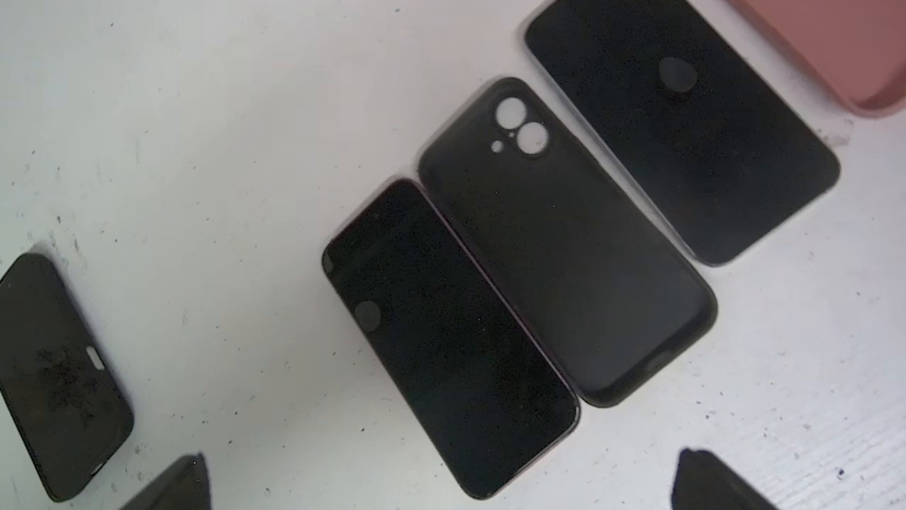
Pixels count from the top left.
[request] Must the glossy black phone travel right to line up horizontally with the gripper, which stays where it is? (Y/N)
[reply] N
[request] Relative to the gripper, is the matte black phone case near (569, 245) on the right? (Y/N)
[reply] Y
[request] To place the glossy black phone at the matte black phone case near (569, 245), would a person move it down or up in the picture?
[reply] Down
